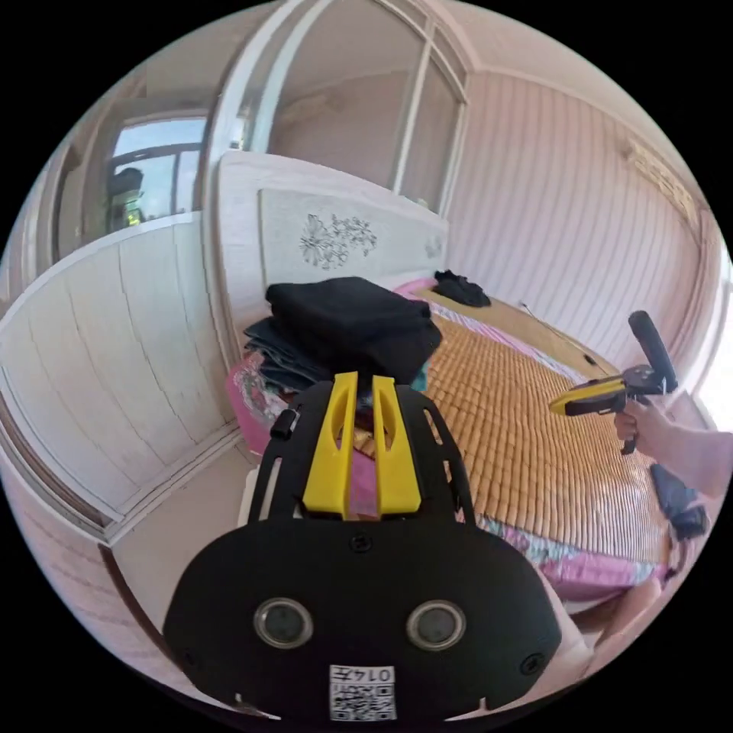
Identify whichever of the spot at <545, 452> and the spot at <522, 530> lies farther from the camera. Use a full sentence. Of the pair the spot at <545, 452> and the spot at <522, 530>, the one farther out is the spot at <545, 452>.
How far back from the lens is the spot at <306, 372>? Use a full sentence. The spot at <306, 372> sits 32.4 centimetres from the camera.
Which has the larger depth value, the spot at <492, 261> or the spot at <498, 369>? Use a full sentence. Of the two, the spot at <492, 261> and the spot at <498, 369>, the farther is the spot at <492, 261>.
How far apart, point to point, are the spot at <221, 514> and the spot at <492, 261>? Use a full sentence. The distance from the spot at <221, 514> to the spot at <492, 261> is 244.2 centimetres.
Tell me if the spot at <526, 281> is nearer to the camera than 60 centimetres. No
